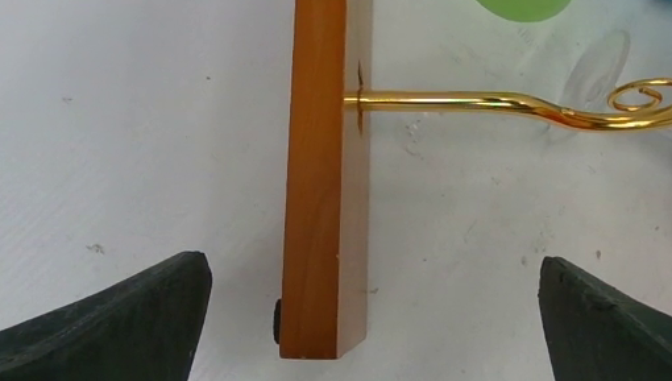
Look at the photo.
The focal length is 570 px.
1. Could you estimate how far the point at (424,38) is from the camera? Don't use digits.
thirty-three centimetres
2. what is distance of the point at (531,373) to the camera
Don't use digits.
thirty centimetres
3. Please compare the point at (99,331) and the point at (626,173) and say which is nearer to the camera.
the point at (99,331)
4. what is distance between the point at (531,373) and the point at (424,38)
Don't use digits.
twenty centimetres
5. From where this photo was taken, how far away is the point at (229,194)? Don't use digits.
thirty centimetres
